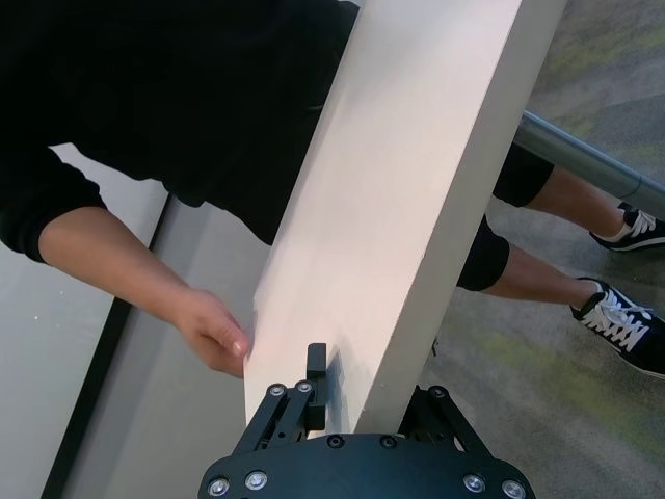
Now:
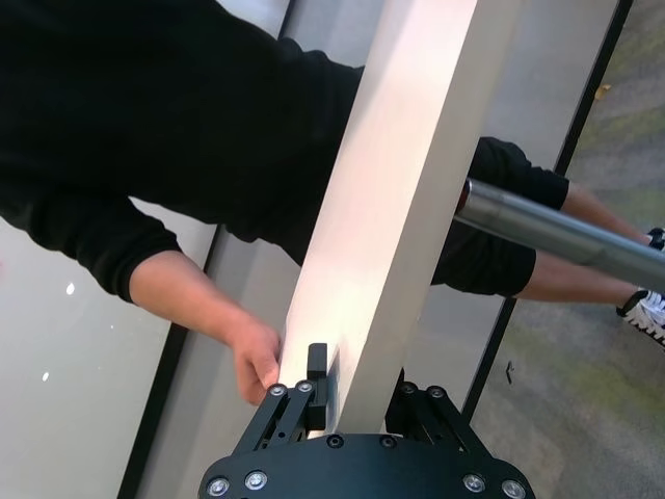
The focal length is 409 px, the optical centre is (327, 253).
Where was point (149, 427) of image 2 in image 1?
[86, 408]
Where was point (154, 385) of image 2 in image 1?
[93, 365]
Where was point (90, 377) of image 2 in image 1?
[23, 358]
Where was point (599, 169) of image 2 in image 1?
hidden
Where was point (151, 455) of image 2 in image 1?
[87, 437]
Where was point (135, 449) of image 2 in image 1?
[71, 431]
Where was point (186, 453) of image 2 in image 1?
[125, 434]
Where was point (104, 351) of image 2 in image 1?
[39, 331]
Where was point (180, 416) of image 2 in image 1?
[119, 396]
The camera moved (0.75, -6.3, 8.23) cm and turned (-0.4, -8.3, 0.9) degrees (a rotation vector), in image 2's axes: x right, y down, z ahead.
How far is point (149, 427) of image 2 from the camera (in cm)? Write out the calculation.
In image 1: (86, 408)
Lens distortion: small
Without the rotation = (86, 408) rotated by (0.4, 8.3, -0.9) degrees = (163, 397)
Shift in y = 397 - 427 = -30 px
Pixels from centre = 397 - 253 = 144 px
Depth = (focal length * move down - pixels from centre * move ahead) / shift = (409 * (-6.3) - 144 * 8.23) / (-30) = (-2576.7 - 1185.12) / (-30) = -3761.82 / (-30) = 125.4 cm
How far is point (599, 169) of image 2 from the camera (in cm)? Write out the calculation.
In image 1: hidden, so can't triangulate
Depth by eye ≈ 119.1 cm
